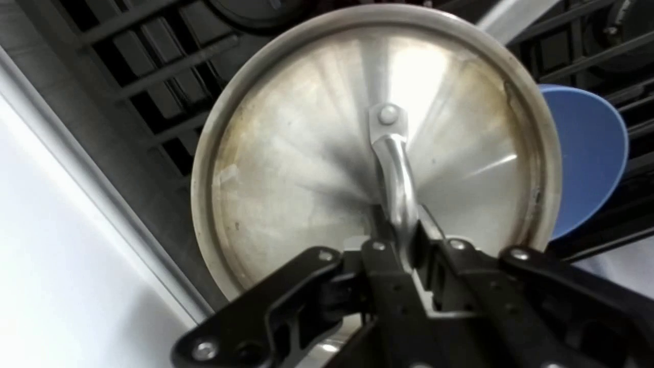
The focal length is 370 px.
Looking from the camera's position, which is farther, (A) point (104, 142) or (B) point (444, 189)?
(A) point (104, 142)

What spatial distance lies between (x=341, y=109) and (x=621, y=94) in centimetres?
37.8

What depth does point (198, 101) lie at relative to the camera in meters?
0.39

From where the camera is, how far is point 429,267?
13.6 centimetres

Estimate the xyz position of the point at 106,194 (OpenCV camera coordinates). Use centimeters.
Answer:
(-25.0, 1.0, 42.2)

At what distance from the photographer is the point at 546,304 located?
0.363ft

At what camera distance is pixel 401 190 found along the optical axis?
0.15 m

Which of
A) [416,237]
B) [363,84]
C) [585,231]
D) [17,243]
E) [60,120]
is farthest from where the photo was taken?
[585,231]

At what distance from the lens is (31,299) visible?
34.2 centimetres

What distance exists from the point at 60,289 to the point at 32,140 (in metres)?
0.15

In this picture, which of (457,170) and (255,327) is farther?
(457,170)

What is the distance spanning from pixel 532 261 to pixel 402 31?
0.378 ft

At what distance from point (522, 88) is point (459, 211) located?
6.6cm

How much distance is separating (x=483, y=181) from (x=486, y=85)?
47 millimetres

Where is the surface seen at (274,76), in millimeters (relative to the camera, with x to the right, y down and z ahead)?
(-26, -52, 179)

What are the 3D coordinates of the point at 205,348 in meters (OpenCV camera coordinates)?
(-0.027, 0.036, 0.083)

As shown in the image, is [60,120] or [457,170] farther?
[60,120]

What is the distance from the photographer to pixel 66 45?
339mm

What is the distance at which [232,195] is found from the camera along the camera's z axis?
0.19 m

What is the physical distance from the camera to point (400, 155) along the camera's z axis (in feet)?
0.54

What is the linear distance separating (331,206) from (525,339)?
0.12 m

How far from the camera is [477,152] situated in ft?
0.61

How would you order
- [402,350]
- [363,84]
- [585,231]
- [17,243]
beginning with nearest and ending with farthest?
1. [402,350]
2. [363,84]
3. [17,243]
4. [585,231]
